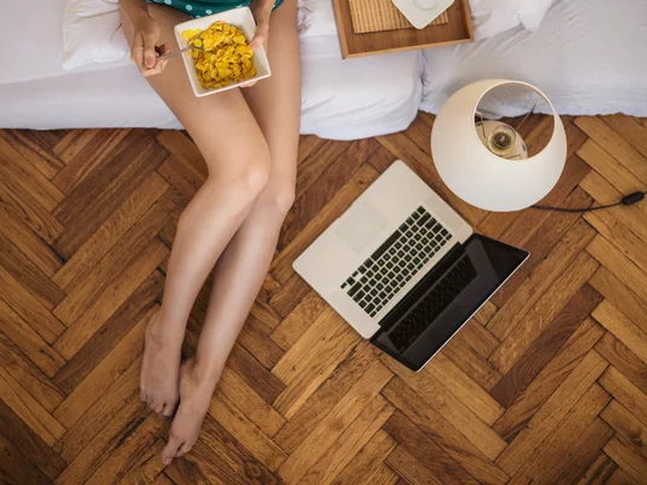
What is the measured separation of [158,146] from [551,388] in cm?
106

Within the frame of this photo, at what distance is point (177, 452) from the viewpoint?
124 centimetres

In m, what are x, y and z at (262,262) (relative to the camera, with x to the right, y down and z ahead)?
(-0.12, 0.04, 1.16)

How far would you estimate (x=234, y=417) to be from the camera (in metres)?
1.28

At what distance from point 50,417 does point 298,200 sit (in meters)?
0.73

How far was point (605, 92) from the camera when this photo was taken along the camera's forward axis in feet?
3.95

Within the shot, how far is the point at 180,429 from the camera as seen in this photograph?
1.22 m

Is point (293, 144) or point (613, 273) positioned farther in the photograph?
point (613, 273)

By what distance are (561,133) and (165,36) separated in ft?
2.23

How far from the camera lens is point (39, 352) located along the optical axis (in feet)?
4.24

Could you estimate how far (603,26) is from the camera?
1169 millimetres

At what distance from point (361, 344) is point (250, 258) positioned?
343 millimetres

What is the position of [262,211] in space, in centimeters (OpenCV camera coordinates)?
(-12, -6, 114)

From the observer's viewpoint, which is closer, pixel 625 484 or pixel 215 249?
pixel 215 249

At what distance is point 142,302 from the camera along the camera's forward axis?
1307 millimetres

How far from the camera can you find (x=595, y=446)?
4.25ft

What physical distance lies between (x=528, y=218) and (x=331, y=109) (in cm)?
53

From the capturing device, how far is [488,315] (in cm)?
132

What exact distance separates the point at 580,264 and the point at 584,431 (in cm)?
38

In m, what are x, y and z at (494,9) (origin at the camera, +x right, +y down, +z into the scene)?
(0.33, -0.45, 1.11)
